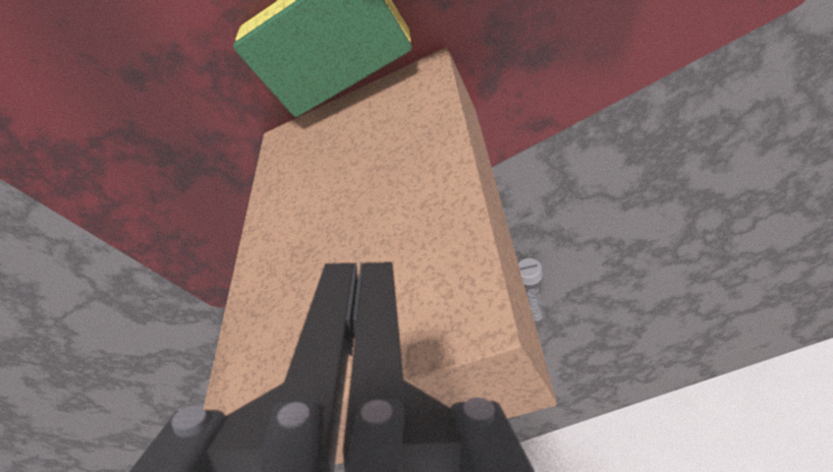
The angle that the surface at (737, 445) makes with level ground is 90°.
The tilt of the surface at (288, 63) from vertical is 90°.
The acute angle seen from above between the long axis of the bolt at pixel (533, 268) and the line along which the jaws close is 75°.
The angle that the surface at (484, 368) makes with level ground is 0°.
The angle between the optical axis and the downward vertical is 46°.
